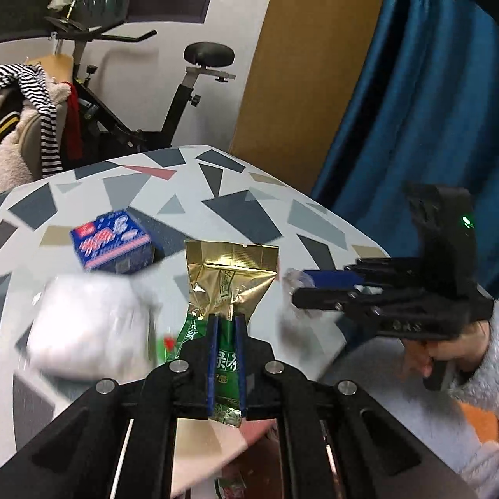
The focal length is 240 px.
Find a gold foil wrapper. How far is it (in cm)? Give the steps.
Location: (231, 276)
Endpoints: (228, 318), (232, 243)
Size in the image = √((232 − 228)² + (318 − 243)²) = 75 px
Real size ≈ 4.4 cm
Depth = focal length × real size / size in the image = 240 × 4.4 / 75 = 14.1 cm
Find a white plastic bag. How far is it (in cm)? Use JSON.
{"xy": [89, 330], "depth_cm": 16.0}
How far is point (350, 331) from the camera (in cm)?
28.1
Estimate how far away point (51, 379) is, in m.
0.165
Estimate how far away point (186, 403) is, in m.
0.065
